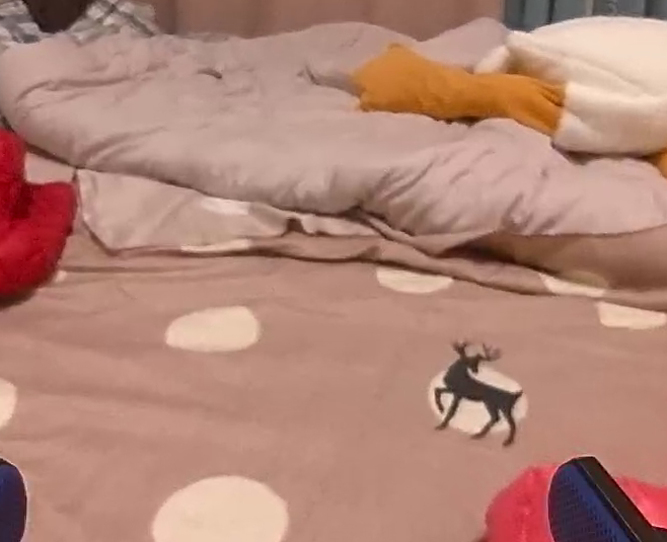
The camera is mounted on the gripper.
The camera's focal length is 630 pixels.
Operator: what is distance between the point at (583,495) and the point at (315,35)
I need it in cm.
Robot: ~126.7 centimeters
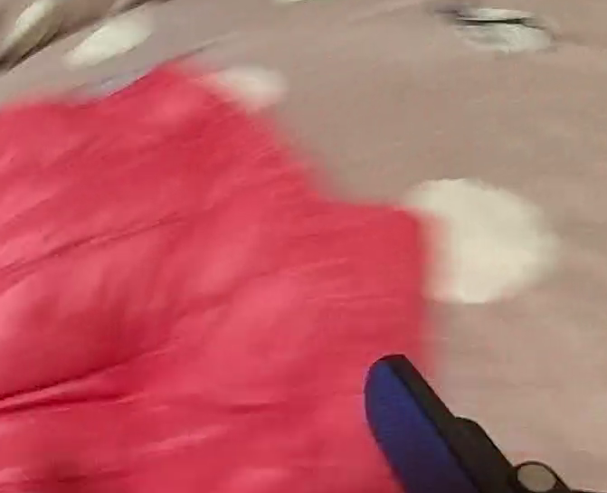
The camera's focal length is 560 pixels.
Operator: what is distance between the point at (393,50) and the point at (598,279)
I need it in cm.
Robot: ~21.6 centimeters
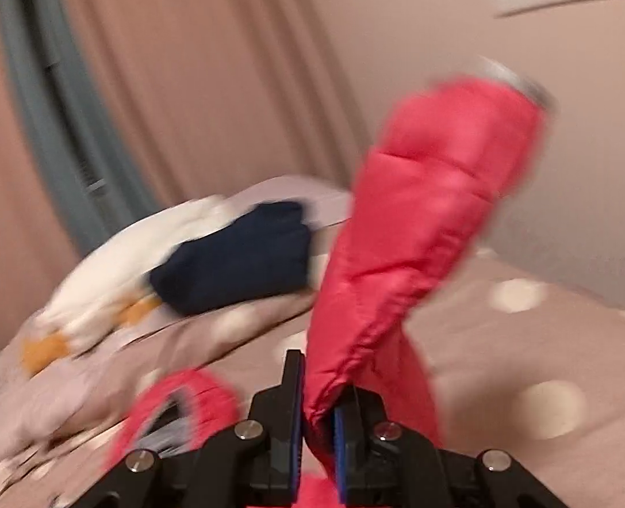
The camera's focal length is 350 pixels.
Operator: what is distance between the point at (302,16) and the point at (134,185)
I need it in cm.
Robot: ~95.9 centimeters
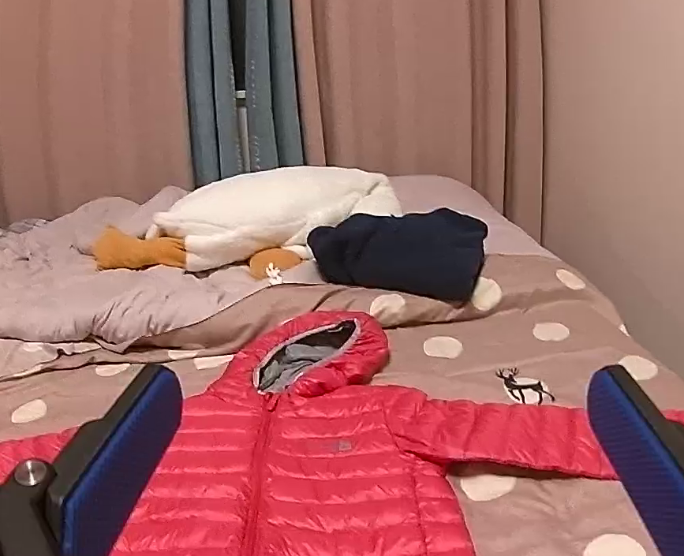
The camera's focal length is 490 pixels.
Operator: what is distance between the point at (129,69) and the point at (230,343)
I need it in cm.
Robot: ~116.0 centimeters
